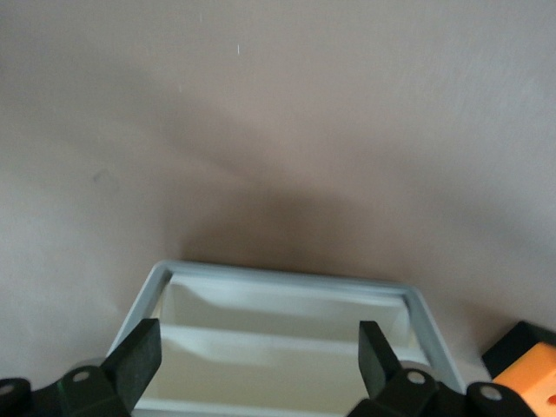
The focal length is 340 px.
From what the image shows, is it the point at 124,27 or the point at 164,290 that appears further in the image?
the point at 164,290

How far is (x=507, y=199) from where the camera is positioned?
31.1 cm

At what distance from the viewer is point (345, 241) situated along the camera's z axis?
346mm

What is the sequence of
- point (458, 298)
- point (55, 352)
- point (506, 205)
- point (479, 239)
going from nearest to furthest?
point (506, 205), point (479, 239), point (458, 298), point (55, 352)

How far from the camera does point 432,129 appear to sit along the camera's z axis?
0.284m

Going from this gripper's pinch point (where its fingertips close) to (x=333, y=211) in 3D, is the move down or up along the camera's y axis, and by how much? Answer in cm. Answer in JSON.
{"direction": "up", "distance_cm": 6.3}

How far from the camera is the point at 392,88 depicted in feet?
0.885

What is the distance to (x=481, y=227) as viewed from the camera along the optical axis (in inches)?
12.88

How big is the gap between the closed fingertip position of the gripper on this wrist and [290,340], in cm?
14.3

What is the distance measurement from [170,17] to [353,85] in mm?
151

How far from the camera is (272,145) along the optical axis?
0.300m

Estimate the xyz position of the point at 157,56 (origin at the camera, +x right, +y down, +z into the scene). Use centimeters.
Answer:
(-9.9, -12.5, 27.0)

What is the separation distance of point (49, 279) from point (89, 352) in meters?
0.130

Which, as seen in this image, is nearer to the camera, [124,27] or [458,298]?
[124,27]

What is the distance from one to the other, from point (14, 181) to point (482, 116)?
0.442 metres

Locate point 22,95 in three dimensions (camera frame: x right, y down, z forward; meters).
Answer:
(-0.226, -0.103, 0.292)

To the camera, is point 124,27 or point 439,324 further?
point 439,324

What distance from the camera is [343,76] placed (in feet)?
0.879

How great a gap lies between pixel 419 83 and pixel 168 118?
8.30 inches

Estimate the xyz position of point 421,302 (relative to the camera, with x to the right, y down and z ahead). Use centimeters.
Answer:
(14.6, 9.4, 34.6)

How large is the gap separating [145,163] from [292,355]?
222mm

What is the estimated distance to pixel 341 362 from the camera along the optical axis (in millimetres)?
298

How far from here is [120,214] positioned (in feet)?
1.139

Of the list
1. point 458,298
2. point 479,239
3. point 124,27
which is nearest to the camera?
point 124,27

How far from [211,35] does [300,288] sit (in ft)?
0.813

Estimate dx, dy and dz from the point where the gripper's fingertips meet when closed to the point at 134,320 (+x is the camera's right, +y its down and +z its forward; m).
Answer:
(-0.116, 0.031, 0.124)

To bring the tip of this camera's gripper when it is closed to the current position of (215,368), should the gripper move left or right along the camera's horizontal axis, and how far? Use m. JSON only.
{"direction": "left", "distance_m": 0.049}
